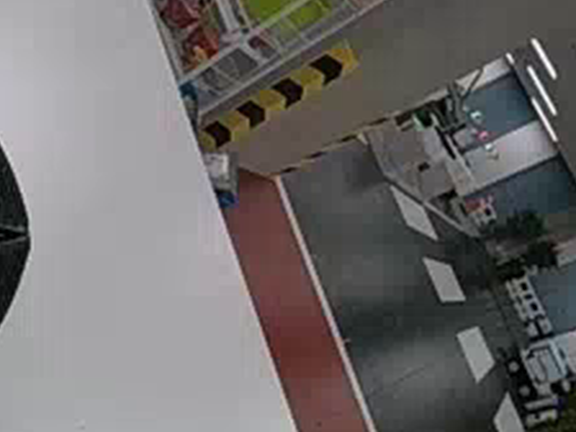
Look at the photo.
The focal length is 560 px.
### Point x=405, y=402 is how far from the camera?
12.3 feet.

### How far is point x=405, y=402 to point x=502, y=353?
17.7 feet.

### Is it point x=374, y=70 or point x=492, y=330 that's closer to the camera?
Point x=374, y=70.

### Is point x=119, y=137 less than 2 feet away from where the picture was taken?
Yes.

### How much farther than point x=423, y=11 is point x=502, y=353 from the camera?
20.7 feet.

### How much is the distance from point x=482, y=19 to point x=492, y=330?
23.1 feet.

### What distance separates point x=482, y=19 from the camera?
8.0 feet.

